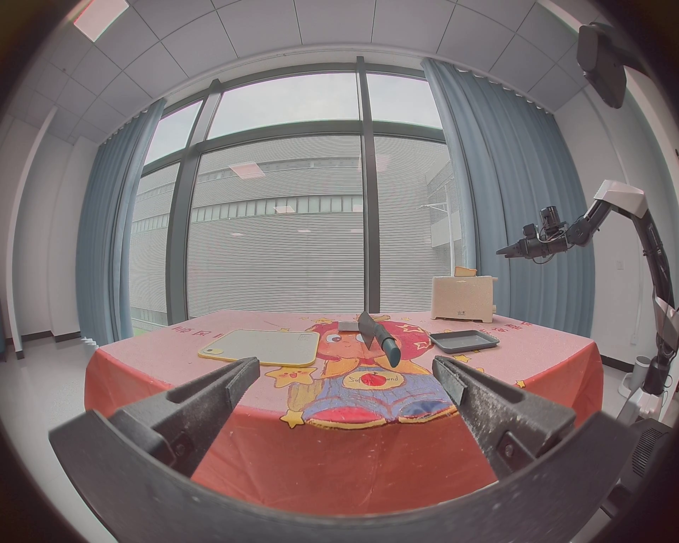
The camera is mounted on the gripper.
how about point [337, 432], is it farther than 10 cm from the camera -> Yes.
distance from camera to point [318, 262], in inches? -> Close to 47.6 in.
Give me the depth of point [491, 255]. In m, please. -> Approximately 0.871 m.
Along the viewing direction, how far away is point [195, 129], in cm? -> About 109.4 cm from the camera.
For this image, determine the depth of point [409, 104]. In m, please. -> I'd say 1.191 m.
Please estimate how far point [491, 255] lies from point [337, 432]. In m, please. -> It comes to 1.140 m.
